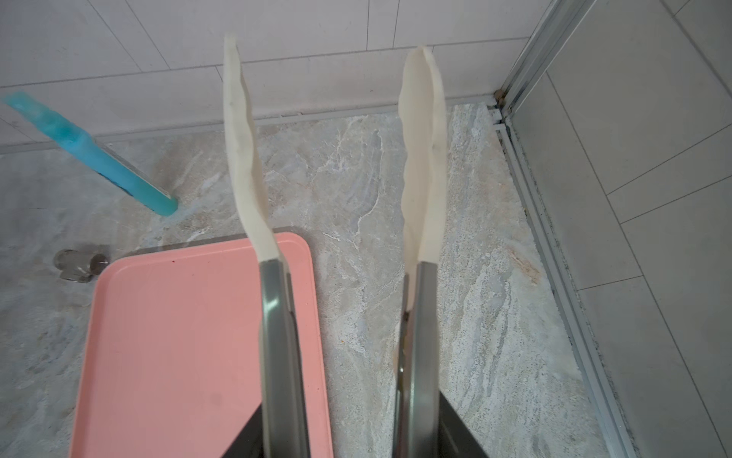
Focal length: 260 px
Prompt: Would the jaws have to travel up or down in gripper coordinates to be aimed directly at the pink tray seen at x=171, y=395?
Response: down

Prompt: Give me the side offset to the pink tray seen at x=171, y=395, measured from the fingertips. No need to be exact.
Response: left 0.20 m

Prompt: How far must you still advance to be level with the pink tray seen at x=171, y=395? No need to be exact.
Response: 0.13 m

